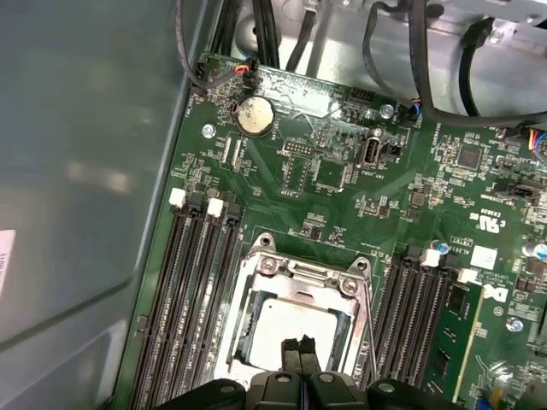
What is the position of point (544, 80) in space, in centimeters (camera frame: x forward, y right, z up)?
(20.3, 16.5, 7.9)

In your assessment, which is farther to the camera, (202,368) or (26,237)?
(202,368)

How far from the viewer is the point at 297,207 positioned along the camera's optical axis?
7.53 inches

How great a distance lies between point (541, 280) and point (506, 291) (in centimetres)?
2.0

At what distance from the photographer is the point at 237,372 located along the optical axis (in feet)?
0.60

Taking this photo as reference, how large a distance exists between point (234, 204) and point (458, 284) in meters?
0.12

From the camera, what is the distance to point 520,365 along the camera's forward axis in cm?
19.0

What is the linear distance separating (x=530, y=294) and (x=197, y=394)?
194 mm

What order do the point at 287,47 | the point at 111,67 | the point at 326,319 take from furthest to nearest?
the point at 287,47, the point at 326,319, the point at 111,67

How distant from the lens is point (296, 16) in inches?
8.20

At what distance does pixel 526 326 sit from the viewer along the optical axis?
7.50 inches

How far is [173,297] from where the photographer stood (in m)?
0.19

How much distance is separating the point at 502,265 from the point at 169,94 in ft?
0.67

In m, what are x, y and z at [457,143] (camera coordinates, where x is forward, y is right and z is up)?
(0.190, 0.105, 0.038)

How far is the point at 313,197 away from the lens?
0.19 metres

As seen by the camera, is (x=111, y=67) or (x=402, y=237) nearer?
(x=111, y=67)

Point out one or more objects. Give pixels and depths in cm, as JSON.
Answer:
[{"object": "motherboard", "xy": [342, 200], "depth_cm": 19.1}, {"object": "cpu cover", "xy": [298, 278], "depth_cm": 18.6}]

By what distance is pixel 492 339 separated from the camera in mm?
191
